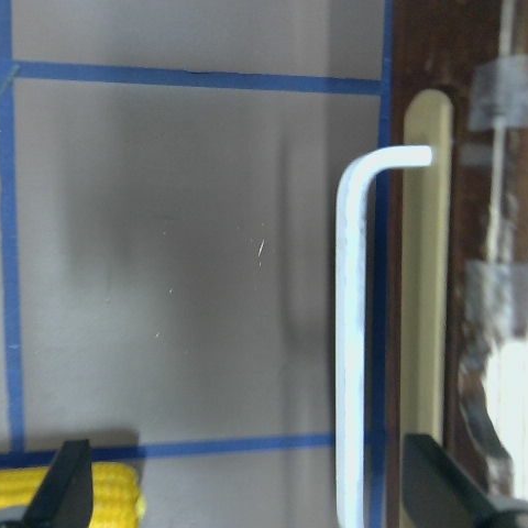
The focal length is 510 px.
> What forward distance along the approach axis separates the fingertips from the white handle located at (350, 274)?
0.037 m
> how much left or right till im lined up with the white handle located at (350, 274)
0.042 m right
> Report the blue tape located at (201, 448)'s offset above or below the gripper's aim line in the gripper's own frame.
0.084 m down
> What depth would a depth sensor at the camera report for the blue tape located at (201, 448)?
0.340 m
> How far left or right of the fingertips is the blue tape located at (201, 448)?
0.015 m left
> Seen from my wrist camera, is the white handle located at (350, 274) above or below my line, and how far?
0.051 m up
